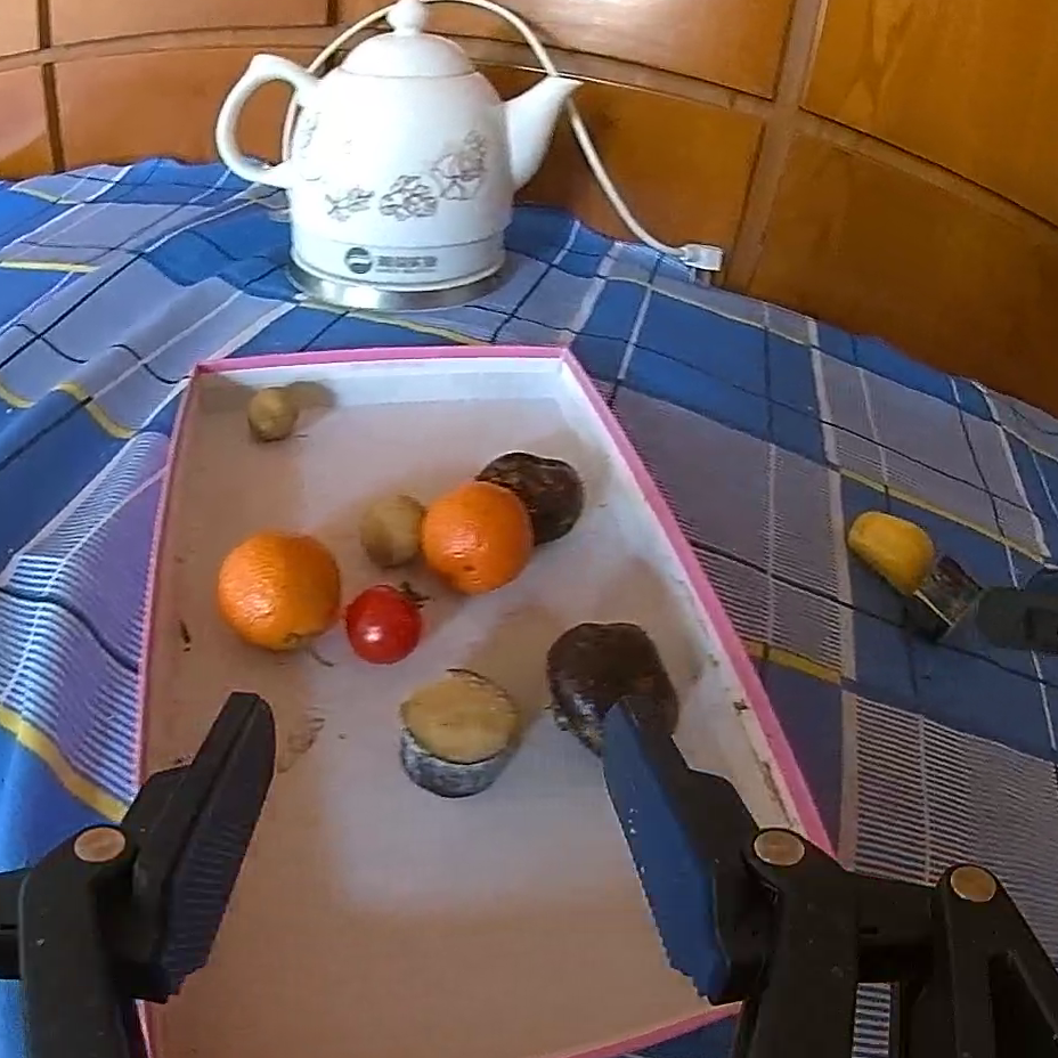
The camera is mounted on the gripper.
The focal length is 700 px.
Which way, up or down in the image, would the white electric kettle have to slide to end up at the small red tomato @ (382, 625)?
Down.
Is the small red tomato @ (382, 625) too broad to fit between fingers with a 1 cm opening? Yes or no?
Yes.
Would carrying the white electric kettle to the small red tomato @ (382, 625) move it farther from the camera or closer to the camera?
Closer.
